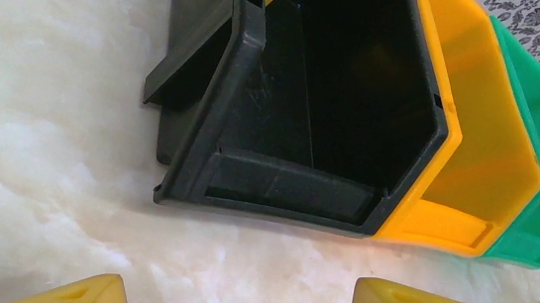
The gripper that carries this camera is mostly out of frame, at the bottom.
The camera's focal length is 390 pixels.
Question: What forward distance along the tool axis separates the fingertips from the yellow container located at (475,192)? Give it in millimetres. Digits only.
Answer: 162

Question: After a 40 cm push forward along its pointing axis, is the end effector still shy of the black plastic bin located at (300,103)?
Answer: nope

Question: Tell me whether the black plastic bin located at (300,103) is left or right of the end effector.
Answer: right

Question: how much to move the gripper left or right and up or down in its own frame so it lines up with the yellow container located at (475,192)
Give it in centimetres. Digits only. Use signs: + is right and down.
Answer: (16.4, 7.1)

